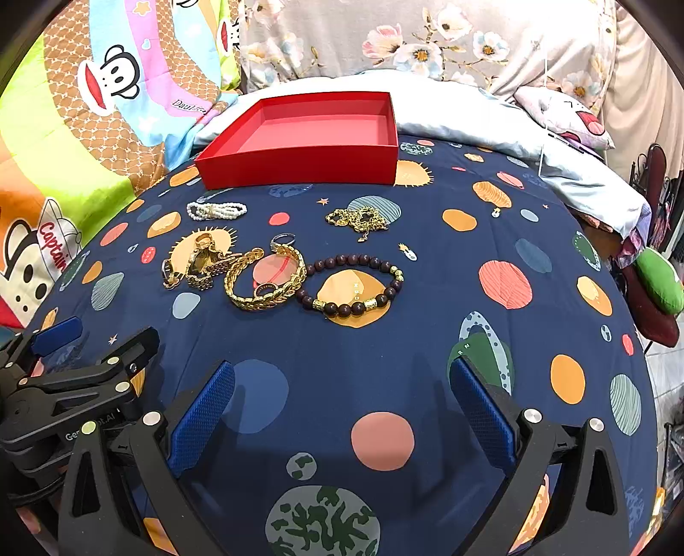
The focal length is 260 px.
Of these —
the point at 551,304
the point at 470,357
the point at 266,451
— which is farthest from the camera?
the point at 551,304

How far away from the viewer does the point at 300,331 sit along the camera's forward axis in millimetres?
153

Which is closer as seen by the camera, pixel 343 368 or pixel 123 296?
pixel 343 368

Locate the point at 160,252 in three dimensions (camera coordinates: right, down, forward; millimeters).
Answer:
(-177, -34, 211)

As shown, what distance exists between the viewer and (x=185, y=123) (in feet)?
1.409

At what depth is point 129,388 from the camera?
0.075 metres

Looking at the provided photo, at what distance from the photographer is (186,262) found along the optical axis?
7.88 inches

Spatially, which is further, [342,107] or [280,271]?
[342,107]

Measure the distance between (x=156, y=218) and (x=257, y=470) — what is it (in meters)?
0.304

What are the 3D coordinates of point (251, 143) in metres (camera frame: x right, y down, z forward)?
(-0.148, -0.231, 0.361)

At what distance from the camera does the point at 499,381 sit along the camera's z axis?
4.80 inches

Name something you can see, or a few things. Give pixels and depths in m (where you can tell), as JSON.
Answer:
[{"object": "dark bead bracelet", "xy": [352, 284]}, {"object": "white pearl bracelet", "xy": [216, 211]}, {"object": "colourful cartoon-monkey quilt", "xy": [64, 149]}, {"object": "wide gold bangle", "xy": [267, 278]}, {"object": "empty red box", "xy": [299, 167], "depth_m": 0.262}, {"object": "pale blue pillow", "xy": [513, 141], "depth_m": 0.372}]

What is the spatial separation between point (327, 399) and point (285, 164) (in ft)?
0.780

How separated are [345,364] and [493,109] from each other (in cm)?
104.7

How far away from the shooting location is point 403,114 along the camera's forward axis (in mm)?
421

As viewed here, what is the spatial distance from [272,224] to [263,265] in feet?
0.179

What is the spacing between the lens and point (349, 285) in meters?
0.176

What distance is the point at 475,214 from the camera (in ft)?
0.760
